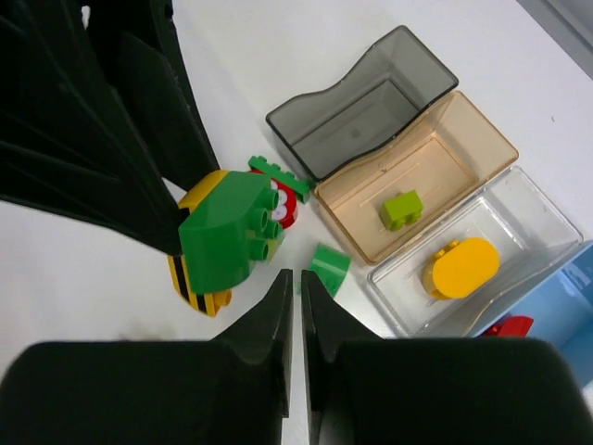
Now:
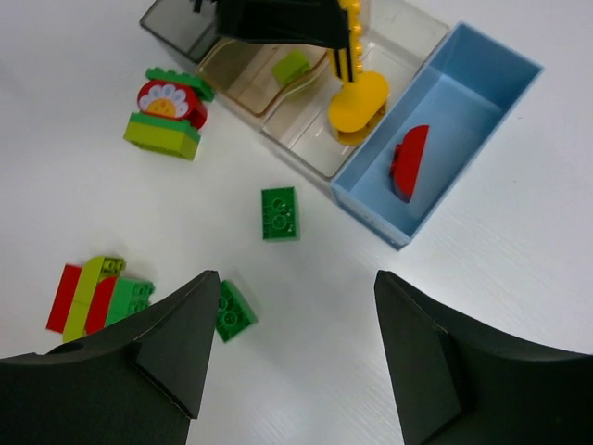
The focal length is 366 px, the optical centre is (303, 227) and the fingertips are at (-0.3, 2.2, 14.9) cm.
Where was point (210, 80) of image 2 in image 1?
[321, 195]
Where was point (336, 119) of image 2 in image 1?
[439, 279]
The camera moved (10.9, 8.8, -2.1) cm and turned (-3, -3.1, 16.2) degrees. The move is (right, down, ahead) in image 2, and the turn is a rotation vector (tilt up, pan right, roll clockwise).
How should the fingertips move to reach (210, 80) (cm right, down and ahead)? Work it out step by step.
Match in image 1: (321, 195)
Lens distortion: small
With the camera's turn undone = (321, 195) rotated by (3, 3.1, -16.2) degrees = (328, 169)
Disparity in x = 328 - 210 = 118 px
Pixels from centre = 328 - 303 = 25 px
Depth = (focal length * move right - pixels from centre * move ahead) / disparity = (366 * 10.9 - 25 * (-2.1)) / 118 = (3989.4 - (-52.5)) / 118 = 4041.9 / 118 = 34.3 cm
Right of the camera = (x - centre x) * depth / focal length = (210 - 303) * 34.3 / 366 = -8.7 cm
Down from the camera = (y - centre y) * depth / focal length = (80 - 227) * 34.3 / 366 = -13.8 cm
Offset = (right, down, depth) - fingertips = (-8.7, -13.8, 34.3) - (-0.3, 2.2, 14.9) = (-8.4, -16.0, 19.4) cm
If I closed now, would that point be between the fingertips? no
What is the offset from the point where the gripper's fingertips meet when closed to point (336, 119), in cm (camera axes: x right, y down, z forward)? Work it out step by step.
Match in image 1: (439, 279)
Lens distortion: small
With the camera's turn undone = (439, 279) rotated by (3, 3.1, -16.2) degrees = (468, 217)
Disparity in x = 468 - 336 = 132 px
Pixels from centre = 468 - 303 = 165 px
Depth = (focal length * move right - pixels from centre * move ahead) / disparity = (366 * 10.9 - 165 * (-2.1)) / 132 = (3989.4 - (-346.5)) / 132 = 4335.9 / 132 = 32.8 cm
Right of the camera = (x - centre x) * depth / focal length = (336 - 303) * 32.8 / 366 = 3.0 cm
Down from the camera = (y - centre y) * depth / focal length = (119 - 227) * 32.8 / 366 = -9.7 cm
Offset = (right, down, depth) - fingertips = (3.0, -9.7, 32.8) - (-0.3, 2.2, 14.9) = (3.3, -11.9, 17.9) cm
If I closed now, would that point be between the fingertips? no
